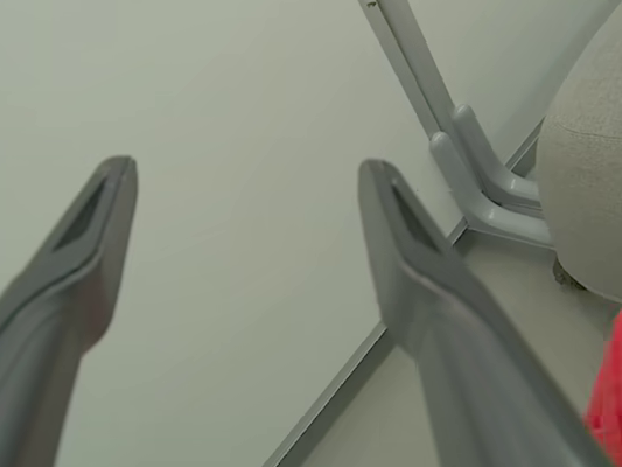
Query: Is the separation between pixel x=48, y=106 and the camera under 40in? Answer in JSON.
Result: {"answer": true}
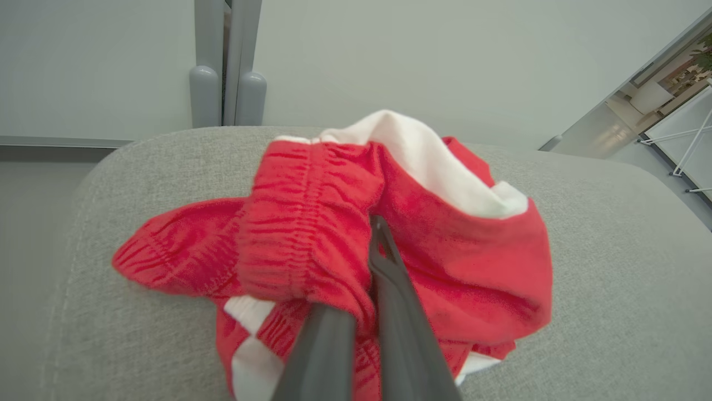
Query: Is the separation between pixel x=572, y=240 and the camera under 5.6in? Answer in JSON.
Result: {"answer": false}
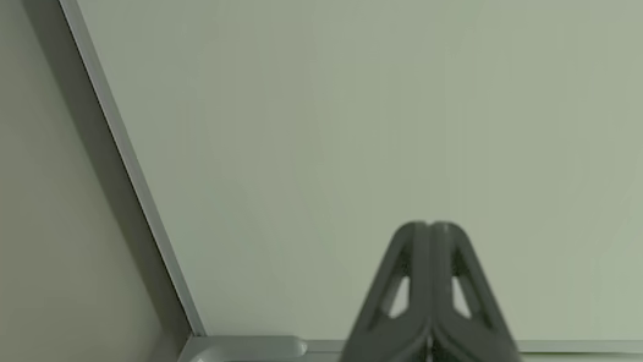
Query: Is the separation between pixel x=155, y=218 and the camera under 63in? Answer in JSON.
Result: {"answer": true}
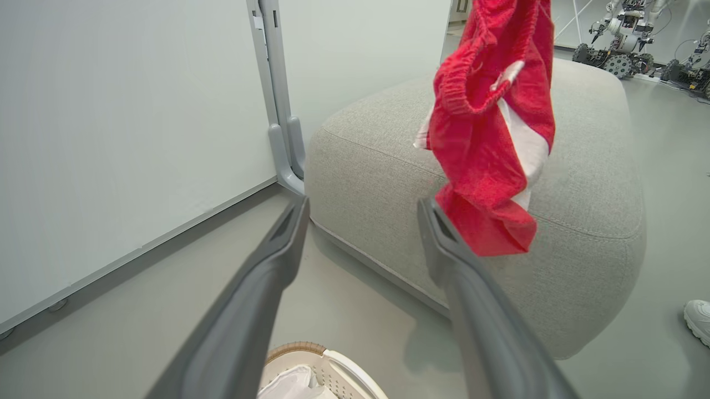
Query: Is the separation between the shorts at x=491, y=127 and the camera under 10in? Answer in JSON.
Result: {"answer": true}
